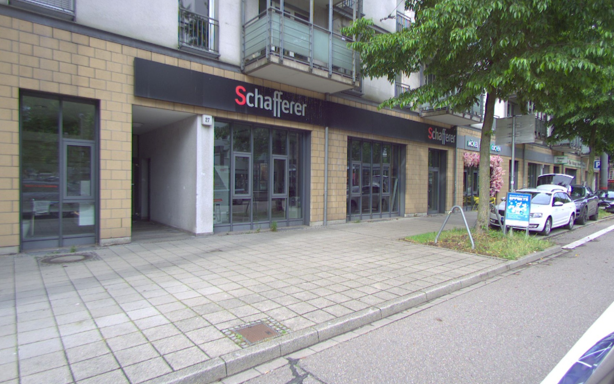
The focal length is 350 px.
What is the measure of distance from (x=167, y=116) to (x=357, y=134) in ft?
20.8

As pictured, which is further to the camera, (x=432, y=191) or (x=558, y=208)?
(x=432, y=191)

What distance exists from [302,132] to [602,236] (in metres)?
10.2

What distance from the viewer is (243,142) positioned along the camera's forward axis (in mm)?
17079

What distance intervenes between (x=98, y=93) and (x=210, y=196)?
164 inches

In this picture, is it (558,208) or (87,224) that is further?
(558,208)

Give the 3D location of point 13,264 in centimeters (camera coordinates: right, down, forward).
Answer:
(-480, 113, 573)

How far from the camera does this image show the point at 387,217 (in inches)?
552

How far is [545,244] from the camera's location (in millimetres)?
8762

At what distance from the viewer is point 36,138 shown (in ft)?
29.6

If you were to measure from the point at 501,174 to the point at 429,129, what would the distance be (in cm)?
820

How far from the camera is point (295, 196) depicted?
14.0 meters

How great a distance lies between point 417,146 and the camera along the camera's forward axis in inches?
588

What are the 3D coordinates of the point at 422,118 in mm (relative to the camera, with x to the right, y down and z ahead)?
(5010, -3063, 15119)

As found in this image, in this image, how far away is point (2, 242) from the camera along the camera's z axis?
6.33 metres

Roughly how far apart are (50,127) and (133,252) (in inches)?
272

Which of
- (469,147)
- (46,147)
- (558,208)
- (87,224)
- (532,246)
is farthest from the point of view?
(469,147)

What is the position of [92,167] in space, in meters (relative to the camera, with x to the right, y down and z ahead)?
(-4.61, -0.51, 7.51)

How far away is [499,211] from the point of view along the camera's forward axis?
11877 mm

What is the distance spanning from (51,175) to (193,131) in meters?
3.15

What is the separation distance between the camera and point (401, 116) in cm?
1411

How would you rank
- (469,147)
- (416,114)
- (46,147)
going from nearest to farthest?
(46,147) → (416,114) → (469,147)

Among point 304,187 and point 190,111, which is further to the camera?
point 304,187
